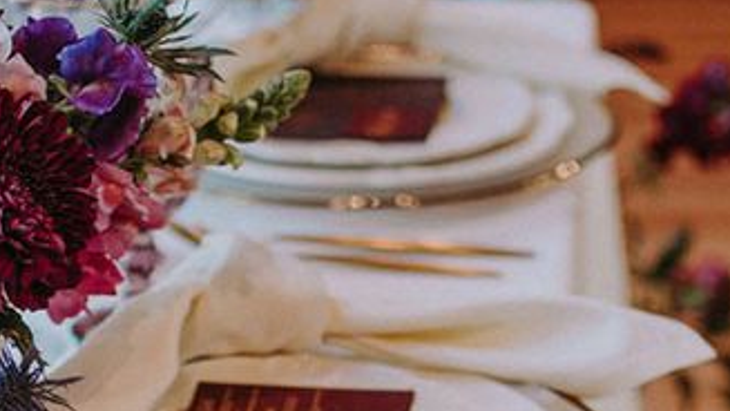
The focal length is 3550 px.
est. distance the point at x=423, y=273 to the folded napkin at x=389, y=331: 20 cm
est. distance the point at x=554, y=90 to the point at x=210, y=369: 62 cm
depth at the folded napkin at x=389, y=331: 195 cm
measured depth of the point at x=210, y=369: 193 cm
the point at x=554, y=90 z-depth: 247 cm
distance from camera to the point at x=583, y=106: 244 cm
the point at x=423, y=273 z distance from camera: 215 cm
